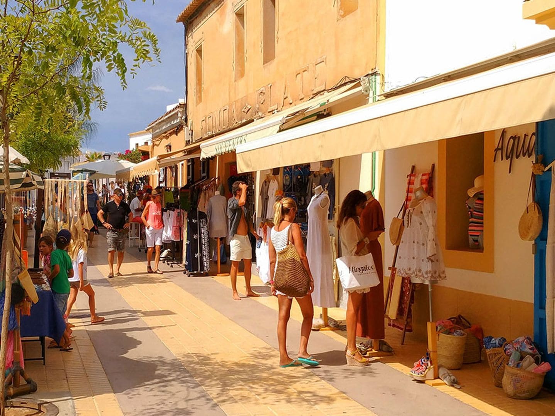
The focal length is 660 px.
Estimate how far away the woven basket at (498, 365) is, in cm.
622.1
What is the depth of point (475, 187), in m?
7.40
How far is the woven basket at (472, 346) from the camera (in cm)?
704.3
